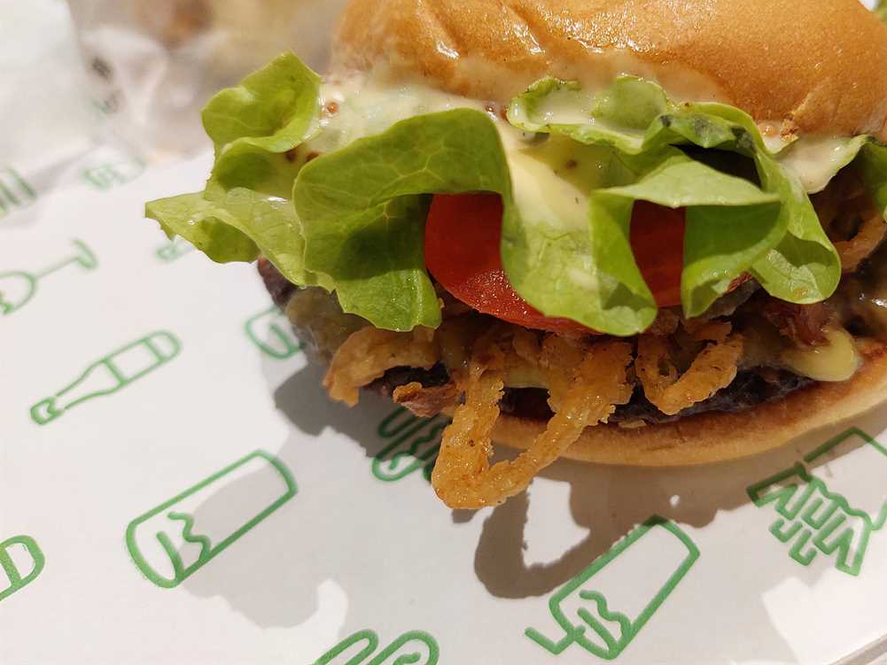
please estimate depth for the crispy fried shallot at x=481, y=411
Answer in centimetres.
17.3 centimetres
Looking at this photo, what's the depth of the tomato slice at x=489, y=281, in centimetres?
16.7 centimetres
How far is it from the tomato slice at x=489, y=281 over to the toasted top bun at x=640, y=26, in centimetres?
4.7 centimetres
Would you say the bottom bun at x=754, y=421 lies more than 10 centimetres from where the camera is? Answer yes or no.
Yes
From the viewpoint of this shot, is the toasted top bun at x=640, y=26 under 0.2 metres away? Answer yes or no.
Yes
